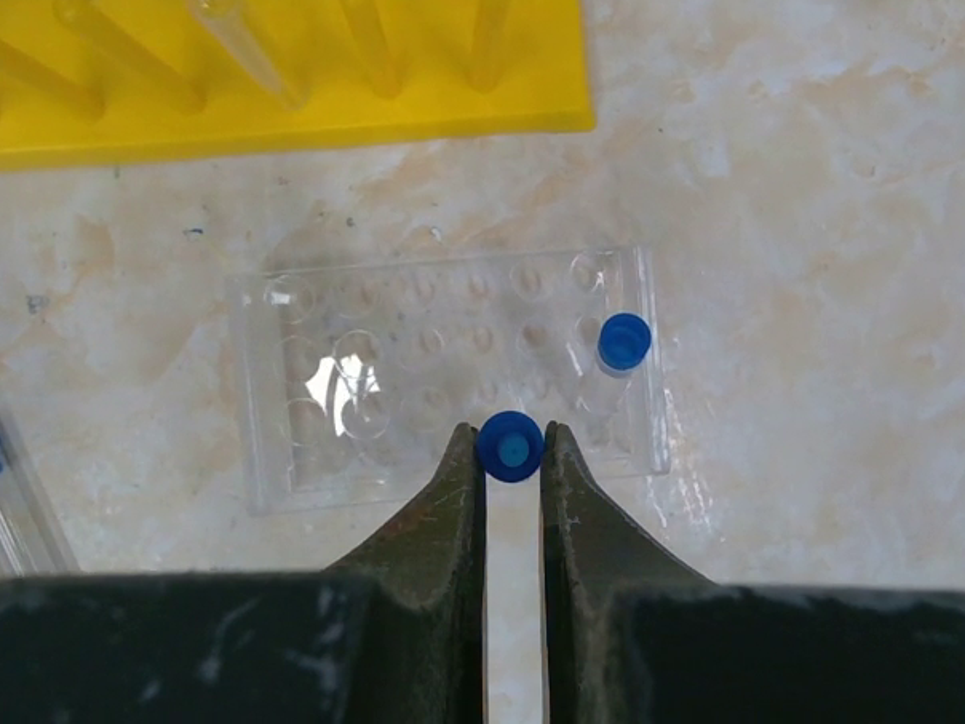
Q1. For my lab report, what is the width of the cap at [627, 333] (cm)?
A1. 1.3 cm

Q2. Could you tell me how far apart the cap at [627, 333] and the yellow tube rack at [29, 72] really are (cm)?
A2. 17.9 cm

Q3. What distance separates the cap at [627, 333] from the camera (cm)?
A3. 17.2 cm

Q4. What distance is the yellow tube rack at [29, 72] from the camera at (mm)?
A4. 189 mm

